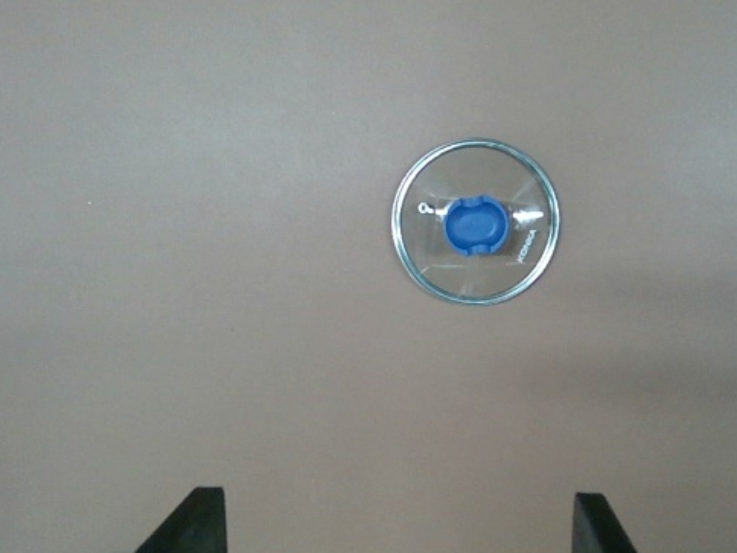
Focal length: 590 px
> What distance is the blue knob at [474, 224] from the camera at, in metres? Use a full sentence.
The range from the camera to the blue knob at [474, 224] is 0.563 metres.
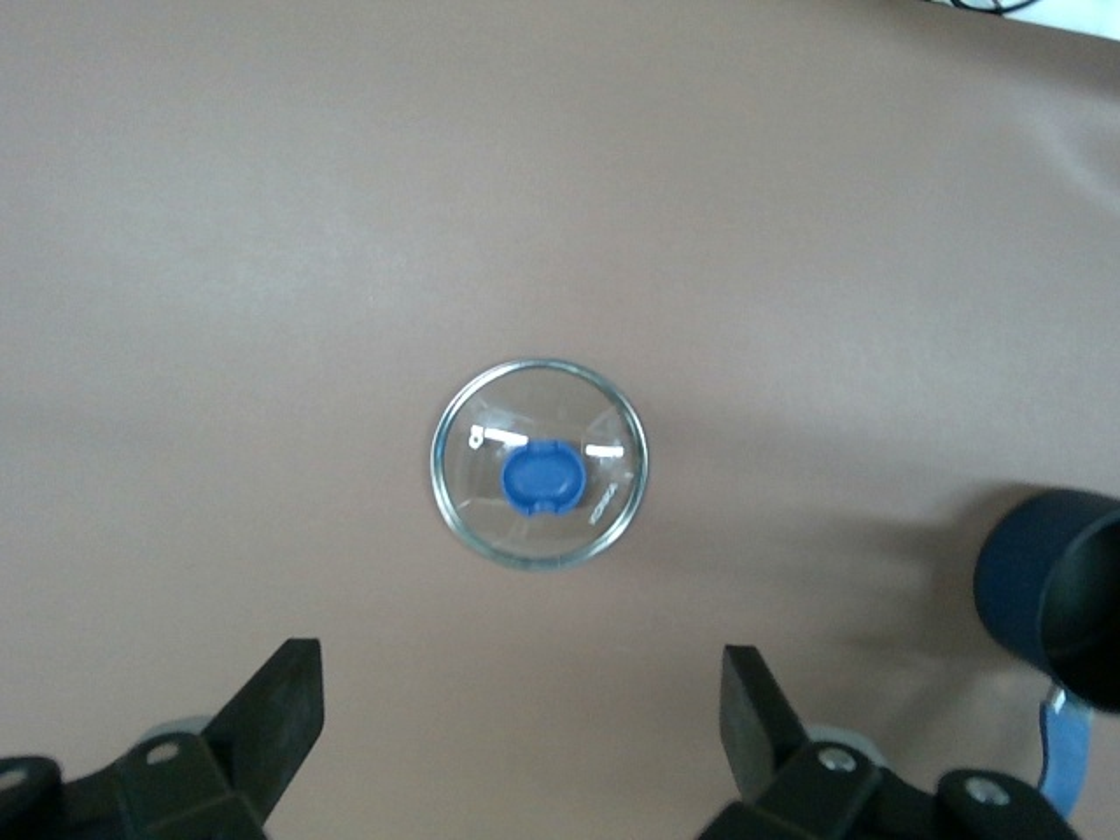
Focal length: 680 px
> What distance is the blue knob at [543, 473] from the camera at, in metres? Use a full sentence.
The range from the camera to the blue knob at [543, 473] is 0.494 metres.
